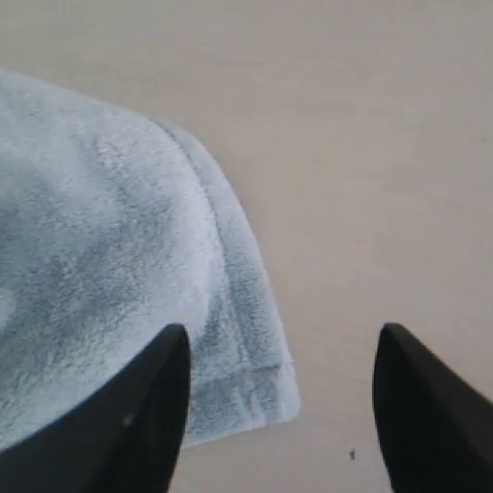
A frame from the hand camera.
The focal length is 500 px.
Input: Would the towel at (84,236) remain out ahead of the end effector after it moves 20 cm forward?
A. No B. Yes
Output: A
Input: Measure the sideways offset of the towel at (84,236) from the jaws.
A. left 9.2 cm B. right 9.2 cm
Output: A
